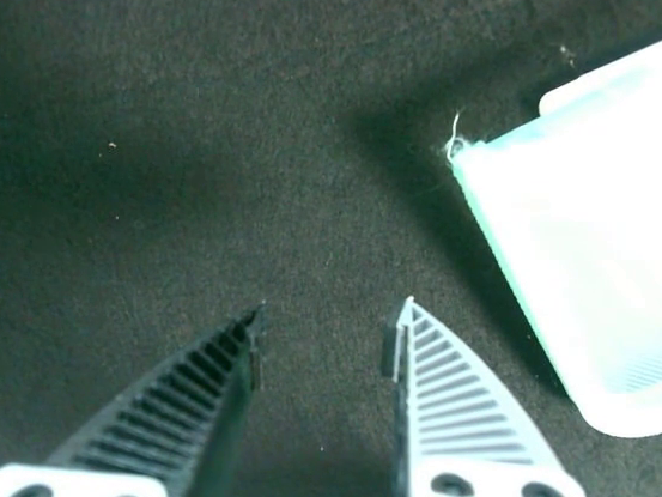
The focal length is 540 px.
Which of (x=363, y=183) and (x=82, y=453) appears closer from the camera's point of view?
(x=82, y=453)

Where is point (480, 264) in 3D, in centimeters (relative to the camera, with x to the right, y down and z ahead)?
(5.4, 0.6, 19.8)

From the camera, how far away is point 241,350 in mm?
118

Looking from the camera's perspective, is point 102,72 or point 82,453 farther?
point 102,72

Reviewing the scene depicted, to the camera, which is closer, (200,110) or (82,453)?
(82,453)

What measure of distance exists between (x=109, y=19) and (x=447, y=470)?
7.24 inches

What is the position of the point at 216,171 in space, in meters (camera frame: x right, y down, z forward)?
(-0.042, -0.028, 0.199)

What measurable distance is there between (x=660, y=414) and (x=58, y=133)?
23.9 cm

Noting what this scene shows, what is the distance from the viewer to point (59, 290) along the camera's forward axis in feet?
0.705

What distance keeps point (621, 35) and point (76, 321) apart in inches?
8.78

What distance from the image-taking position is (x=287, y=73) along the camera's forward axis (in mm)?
189

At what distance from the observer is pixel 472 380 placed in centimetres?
10.3

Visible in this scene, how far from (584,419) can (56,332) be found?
0.208m

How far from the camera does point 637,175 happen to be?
184mm

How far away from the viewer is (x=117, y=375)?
221 mm

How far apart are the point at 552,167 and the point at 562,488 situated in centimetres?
13.1

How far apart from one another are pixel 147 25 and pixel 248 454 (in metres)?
0.169

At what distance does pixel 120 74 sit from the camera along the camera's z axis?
0.635 feet

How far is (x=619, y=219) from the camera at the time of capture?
0.188m

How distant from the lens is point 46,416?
229 mm

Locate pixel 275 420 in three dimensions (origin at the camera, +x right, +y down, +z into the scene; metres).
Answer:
(-0.022, 0.069, 0.220)
